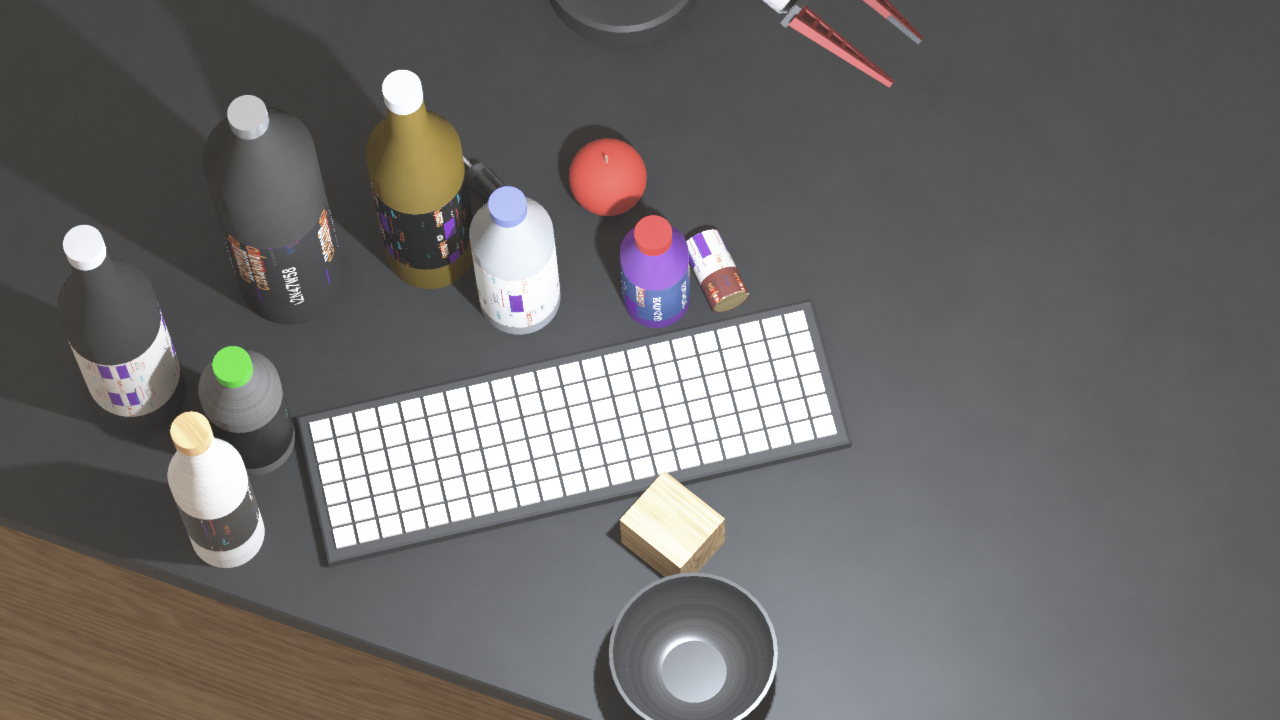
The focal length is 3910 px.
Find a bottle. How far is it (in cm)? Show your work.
Pixel: (419, 188)
Endpoints: (372, 188), (464, 169)
Span in the image = sqrt((464 - 372)**2 + (188 - 169)**2) = 94 px
Actual span ~ 7.4 cm
Distance from the camera = focal length * actual span / span in the image = 3910 * 7.4 / 94 = 307.8 cm
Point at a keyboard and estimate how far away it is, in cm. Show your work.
Pixel: (571, 432)
Endpoints: (313, 491), (831, 374)
Span in the image = sqrt((831 - 313)**2 + (491 - 374)**2) = 531 px
Actual span ~ 43.3 cm
Distance from the camera = focal length * actual span / span in the image = 3910 * 43.3 / 531 = 318.8 cm
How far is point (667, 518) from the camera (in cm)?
311.2
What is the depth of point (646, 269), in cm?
314.1
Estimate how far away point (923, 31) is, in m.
3.330
